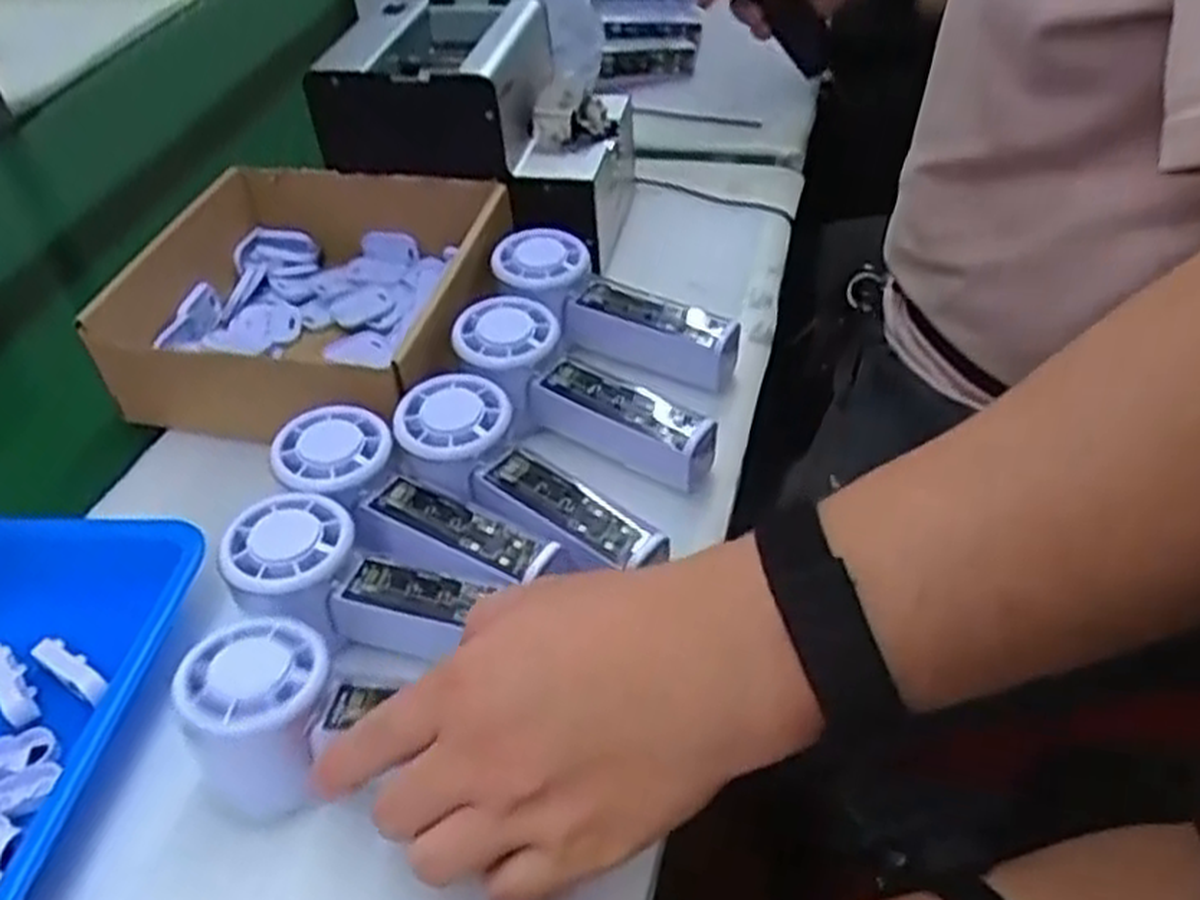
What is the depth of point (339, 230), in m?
0.567
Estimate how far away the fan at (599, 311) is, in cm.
57.4
